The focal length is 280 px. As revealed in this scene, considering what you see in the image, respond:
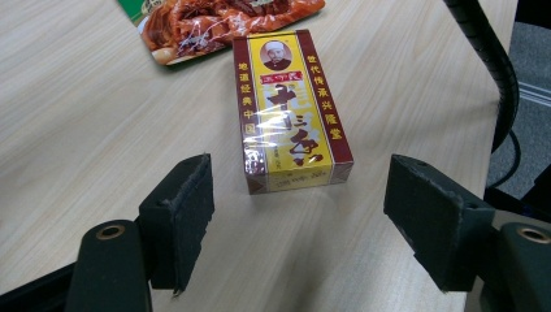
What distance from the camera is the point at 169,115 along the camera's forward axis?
200 mm

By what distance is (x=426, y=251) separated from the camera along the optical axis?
7.9cm

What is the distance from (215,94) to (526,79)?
1.328 metres

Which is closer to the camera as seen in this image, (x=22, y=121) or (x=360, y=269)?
(x=360, y=269)

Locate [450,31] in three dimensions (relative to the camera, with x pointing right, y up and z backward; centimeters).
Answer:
(15.5, 11.0, -24.8)

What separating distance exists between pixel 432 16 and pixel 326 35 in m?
0.105

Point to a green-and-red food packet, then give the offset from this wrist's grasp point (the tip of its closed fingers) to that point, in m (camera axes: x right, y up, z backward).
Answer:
(215, 21), offset (-0.062, 0.124, -0.129)

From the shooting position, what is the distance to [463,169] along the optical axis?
0.174 m

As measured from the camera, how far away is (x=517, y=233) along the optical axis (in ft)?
0.205

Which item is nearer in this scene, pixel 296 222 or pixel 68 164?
pixel 296 222

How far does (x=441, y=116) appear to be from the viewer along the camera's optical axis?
19.7 cm

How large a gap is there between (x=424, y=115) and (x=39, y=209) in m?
0.251

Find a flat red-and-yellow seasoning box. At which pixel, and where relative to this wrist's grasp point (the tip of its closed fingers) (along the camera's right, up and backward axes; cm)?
(290,109), offset (-0.1, 3.5, -5.6)

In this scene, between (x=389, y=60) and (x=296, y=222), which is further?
(x=389, y=60)

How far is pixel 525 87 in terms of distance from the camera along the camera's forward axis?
1036 millimetres

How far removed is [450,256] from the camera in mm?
70

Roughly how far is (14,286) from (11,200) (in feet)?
0.174

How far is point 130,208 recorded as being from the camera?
16.2cm

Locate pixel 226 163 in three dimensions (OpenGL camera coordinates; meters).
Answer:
(-0.031, -0.004, -0.178)
